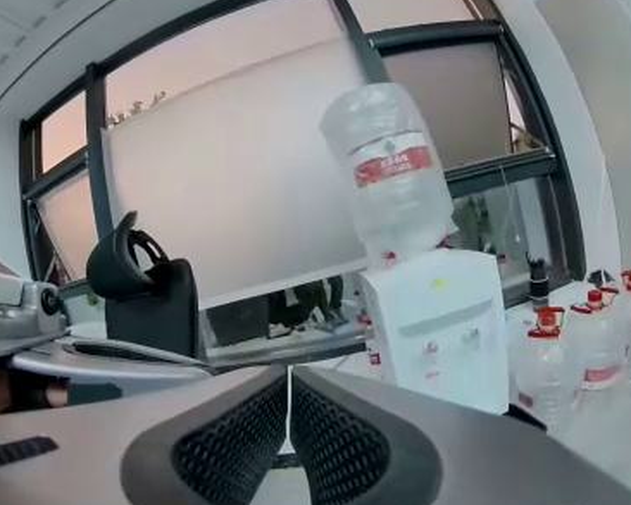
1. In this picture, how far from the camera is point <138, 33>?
1.19 m
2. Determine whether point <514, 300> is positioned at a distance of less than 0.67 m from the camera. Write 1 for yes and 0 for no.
0
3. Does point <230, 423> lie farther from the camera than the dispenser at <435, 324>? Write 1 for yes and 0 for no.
0
